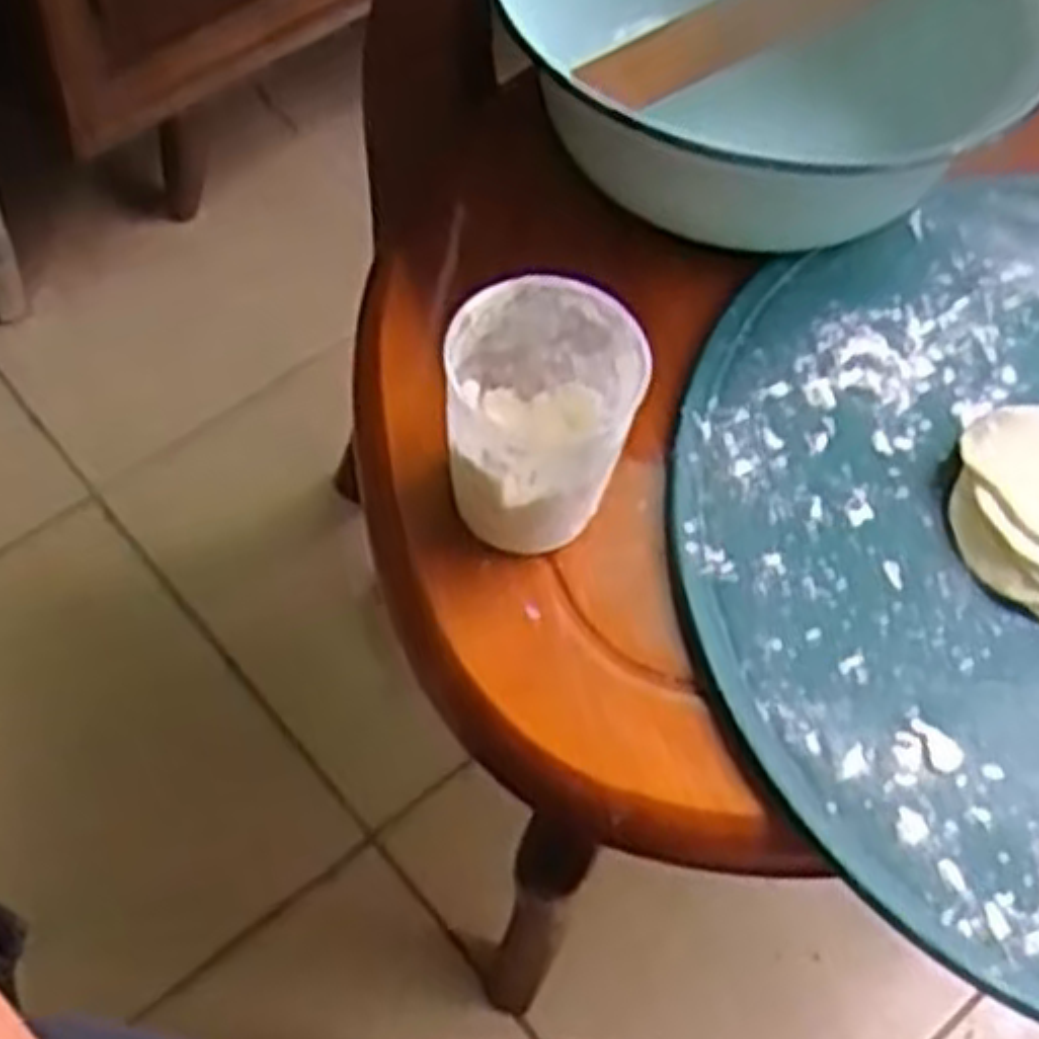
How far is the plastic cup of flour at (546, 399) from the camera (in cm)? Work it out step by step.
Edges: (546, 274), (546, 554)
Actual size ≈ 9.1 cm
Size in the image = 554 − 274 = 280 px
Focal length ≈ 1420 px
Depth = focal length × actual size / size in the image = 1420 × 9.1 / 280 = 46.1 cm
